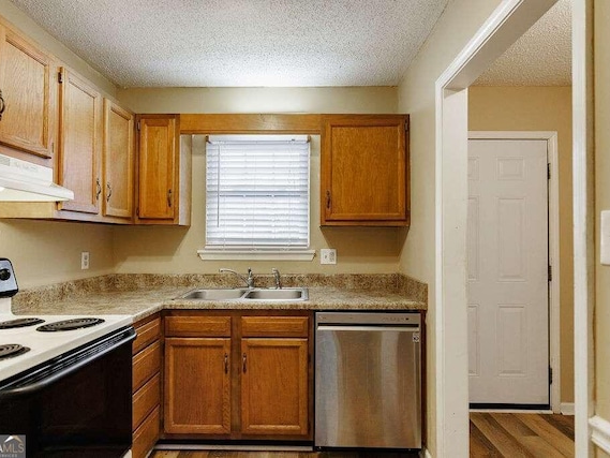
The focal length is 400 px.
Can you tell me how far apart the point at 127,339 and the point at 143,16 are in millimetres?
1655

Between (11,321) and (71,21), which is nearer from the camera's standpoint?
(11,321)

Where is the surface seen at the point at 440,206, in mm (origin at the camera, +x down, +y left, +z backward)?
(-115, -689, -2053)

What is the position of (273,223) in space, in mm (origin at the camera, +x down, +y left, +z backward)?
(-42, 242, -3116)

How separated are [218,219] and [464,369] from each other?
1996 mm

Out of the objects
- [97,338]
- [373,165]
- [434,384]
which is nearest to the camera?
[97,338]

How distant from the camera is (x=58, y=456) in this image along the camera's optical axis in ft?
4.48

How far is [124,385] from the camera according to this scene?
1.85m

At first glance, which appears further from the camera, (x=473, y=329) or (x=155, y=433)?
(x=473, y=329)

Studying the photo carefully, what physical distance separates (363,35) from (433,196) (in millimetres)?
1009

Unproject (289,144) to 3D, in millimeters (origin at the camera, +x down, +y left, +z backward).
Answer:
(-657, 116, -3110)

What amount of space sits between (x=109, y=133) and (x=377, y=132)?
1708 millimetres

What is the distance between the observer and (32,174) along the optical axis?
1611mm

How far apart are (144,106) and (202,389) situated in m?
2.14

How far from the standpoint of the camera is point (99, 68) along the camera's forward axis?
2.78 meters

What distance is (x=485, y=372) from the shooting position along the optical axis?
3.04 m

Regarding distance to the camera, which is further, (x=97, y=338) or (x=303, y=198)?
(x=303, y=198)

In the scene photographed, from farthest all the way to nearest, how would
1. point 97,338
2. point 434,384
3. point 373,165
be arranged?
point 373,165
point 434,384
point 97,338

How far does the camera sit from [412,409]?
231 centimetres

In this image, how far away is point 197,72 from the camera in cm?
281

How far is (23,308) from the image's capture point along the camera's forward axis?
2.09 m

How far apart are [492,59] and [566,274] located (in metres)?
2.04

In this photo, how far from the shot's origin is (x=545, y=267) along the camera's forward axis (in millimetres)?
3020
